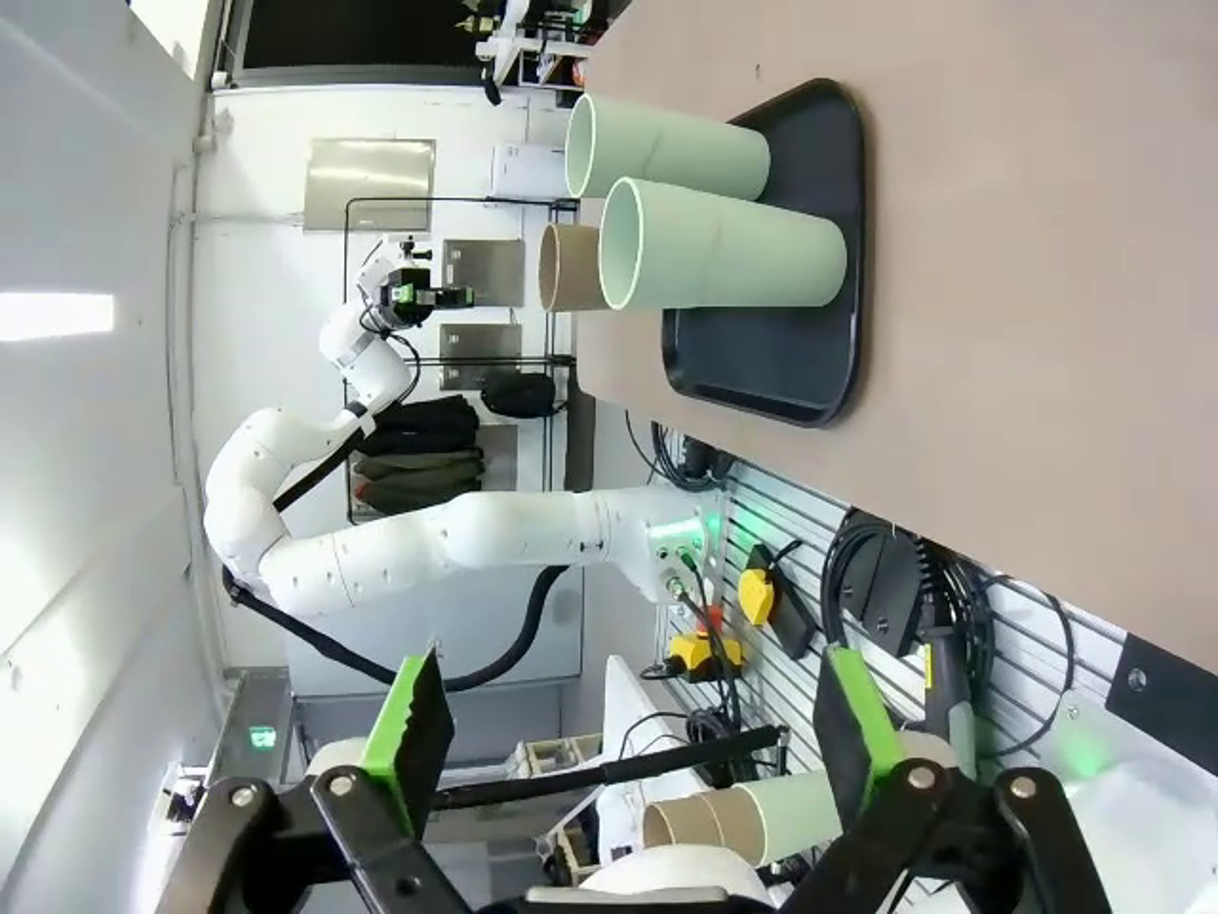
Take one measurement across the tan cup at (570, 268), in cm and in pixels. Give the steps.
Physical size: about 7.9 cm
Edges: (568, 226), (574, 311)
Size in pixels = sqrt((574 - 568)^2 + (311 - 226)^2) = 85 px
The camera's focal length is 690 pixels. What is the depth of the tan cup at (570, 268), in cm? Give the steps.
Distance = focal length * physical size / size in pixels = 690 * 7.9 / 85 = 64.1 cm
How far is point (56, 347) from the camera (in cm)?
211.5
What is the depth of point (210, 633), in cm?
402.4
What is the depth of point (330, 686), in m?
4.178
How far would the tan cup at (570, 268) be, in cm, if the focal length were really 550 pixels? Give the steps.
Distance = focal length * physical size / size in pixels = 550 * 7.9 / 85 = 51.1 cm
